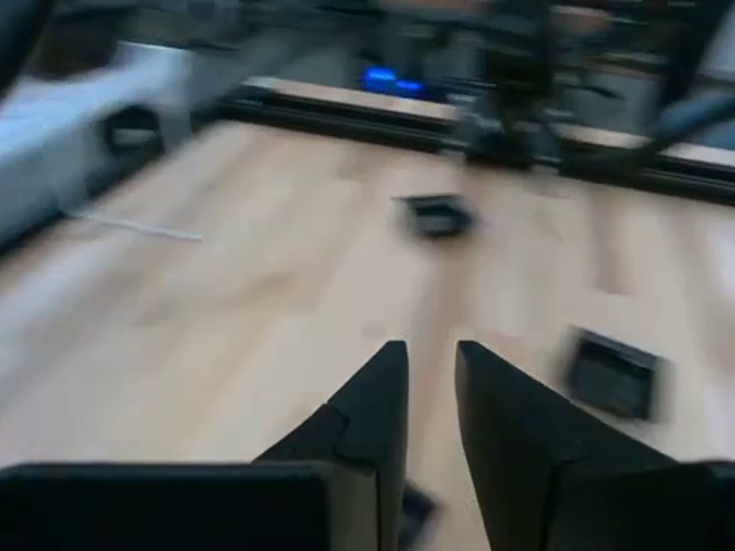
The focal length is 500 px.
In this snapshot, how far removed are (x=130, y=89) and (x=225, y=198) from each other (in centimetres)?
19.6

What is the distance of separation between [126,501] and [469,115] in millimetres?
656

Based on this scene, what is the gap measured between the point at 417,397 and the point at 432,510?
7.9 cm

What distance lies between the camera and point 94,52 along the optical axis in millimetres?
314

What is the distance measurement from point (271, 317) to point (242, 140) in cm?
33.4

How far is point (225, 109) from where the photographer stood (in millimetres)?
667

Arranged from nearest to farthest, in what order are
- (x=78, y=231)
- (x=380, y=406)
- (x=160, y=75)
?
(x=380, y=406)
(x=160, y=75)
(x=78, y=231)

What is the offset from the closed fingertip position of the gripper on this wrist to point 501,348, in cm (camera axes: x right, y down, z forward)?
(8.1, 3.2, 24.1)

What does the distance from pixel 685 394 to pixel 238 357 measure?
11.80 inches

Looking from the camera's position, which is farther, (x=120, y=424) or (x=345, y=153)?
(x=345, y=153)

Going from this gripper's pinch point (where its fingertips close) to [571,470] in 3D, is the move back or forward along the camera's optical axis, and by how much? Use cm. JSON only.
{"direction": "back", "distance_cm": 5.4}

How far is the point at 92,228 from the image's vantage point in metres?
0.451

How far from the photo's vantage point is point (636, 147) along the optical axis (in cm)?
54.1

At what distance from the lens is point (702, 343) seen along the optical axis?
35.9cm

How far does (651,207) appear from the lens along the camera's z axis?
52.7 centimetres

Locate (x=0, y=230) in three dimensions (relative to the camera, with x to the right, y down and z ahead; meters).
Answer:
(-0.298, -0.037, 0.413)

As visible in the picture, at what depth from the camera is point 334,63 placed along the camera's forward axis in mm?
3384

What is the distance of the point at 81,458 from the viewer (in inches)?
10.73

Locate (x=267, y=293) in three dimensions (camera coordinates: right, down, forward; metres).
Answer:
(-0.077, 0.014, 0.388)

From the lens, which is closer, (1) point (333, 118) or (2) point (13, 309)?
(2) point (13, 309)

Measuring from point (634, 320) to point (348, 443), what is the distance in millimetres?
380

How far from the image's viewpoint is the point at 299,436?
0.065 metres

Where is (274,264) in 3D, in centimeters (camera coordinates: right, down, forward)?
(-7.7, -0.9, 42.0)

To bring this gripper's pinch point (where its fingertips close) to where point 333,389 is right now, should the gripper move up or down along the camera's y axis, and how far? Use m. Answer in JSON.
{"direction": "down", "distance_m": 0.052}

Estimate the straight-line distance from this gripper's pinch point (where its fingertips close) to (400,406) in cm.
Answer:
3.5

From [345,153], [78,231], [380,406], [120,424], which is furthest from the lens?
[345,153]

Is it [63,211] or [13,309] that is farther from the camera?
[63,211]
